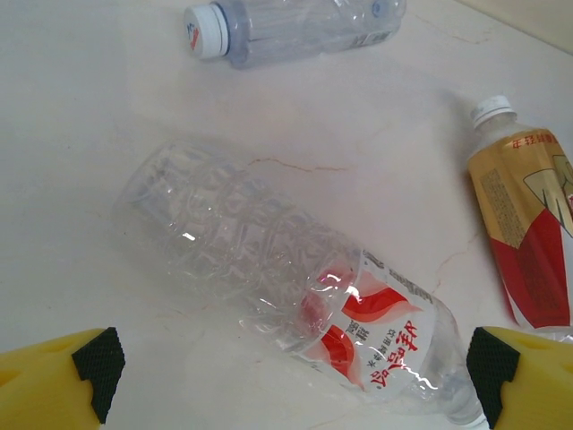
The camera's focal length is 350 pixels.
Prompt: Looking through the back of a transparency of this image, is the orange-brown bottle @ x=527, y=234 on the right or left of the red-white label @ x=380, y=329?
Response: Left

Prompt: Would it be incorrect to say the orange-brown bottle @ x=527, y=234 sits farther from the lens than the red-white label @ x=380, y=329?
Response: No

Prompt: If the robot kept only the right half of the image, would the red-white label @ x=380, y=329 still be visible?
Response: Yes

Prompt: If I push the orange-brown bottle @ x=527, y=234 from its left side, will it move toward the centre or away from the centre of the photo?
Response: Away from the centre

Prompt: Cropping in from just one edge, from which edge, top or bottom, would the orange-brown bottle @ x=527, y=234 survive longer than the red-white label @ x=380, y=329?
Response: Bottom

